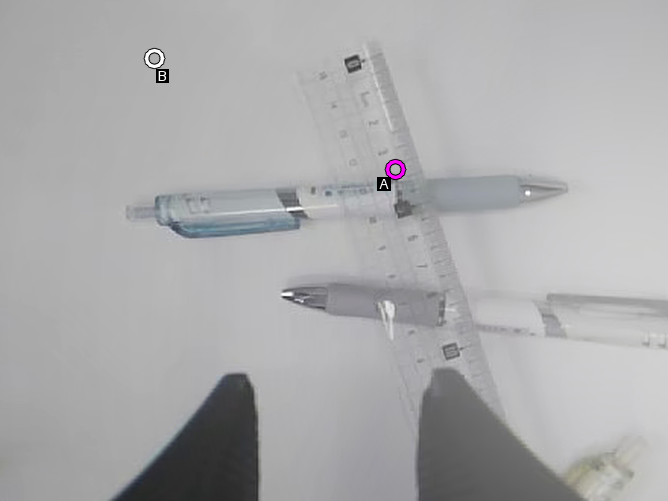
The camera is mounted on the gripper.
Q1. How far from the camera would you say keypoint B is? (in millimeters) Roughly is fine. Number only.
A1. 261

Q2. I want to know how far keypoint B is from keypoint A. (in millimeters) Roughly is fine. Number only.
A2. 93

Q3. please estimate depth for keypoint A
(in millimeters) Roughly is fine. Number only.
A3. 251

